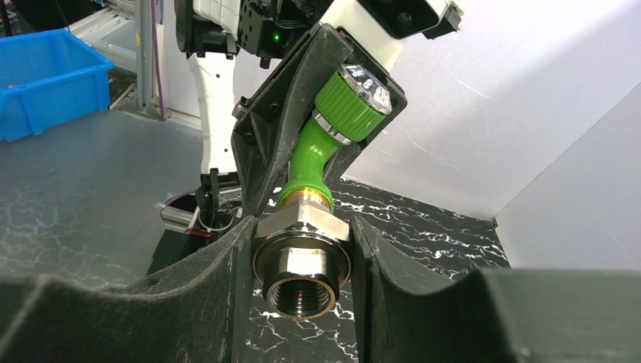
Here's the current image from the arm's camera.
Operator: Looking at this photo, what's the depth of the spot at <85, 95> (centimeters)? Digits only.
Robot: 68.3
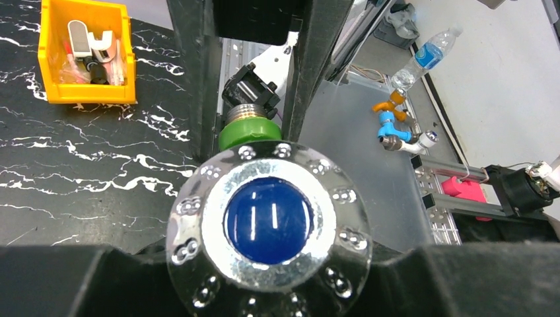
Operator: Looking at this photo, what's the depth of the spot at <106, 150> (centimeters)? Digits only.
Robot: 44.5
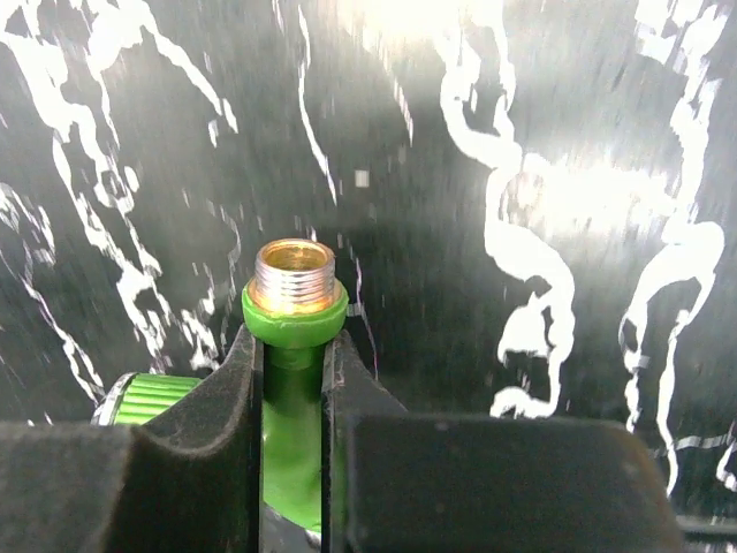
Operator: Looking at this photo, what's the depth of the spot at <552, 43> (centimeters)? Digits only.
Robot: 13.6
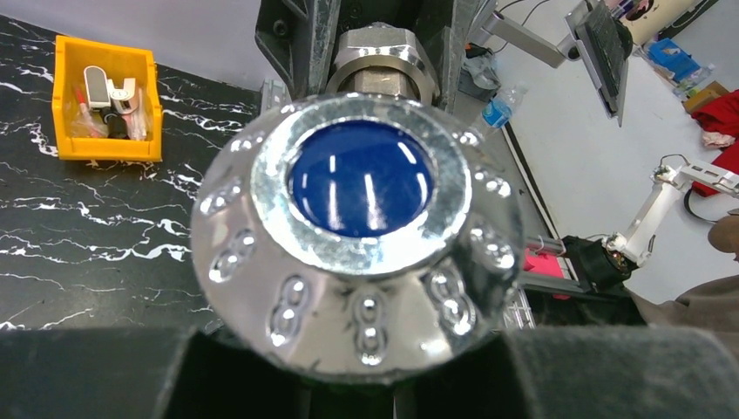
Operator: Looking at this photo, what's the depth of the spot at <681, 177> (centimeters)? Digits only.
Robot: 91.6
